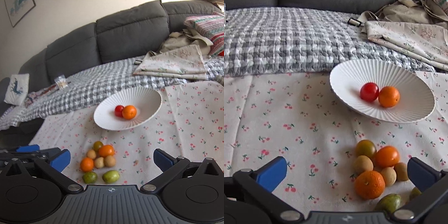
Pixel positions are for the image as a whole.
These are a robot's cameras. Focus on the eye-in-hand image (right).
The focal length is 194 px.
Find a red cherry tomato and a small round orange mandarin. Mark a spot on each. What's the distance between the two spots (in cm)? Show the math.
Red cherry tomato: at (369, 92), depth ≈ 36.4 cm
Small round orange mandarin: at (389, 96), depth ≈ 35.6 cm
Offset in the image plane ≈ 3.8 cm
Depth offset = 36.4 - 35.6 = 0.8 cm
Straight-line distance = √(offset in the image plane² + depth offset²) = √(3.8² + 0.8²) = 3.9 cm
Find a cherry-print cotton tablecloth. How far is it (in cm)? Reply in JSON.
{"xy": [246, 126], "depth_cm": 29.2}
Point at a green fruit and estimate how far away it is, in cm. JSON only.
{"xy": [389, 201], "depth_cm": 20.8}
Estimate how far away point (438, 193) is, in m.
0.071
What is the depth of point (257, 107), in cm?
33.0
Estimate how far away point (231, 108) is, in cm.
31.4
